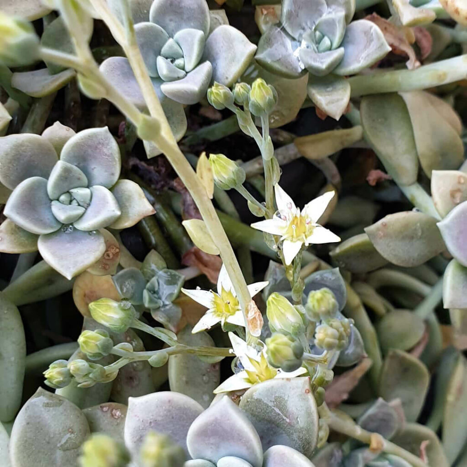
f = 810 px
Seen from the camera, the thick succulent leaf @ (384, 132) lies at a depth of 22.8 cm.
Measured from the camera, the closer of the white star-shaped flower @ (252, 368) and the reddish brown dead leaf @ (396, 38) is the white star-shaped flower.
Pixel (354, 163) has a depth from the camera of 26.0 cm.
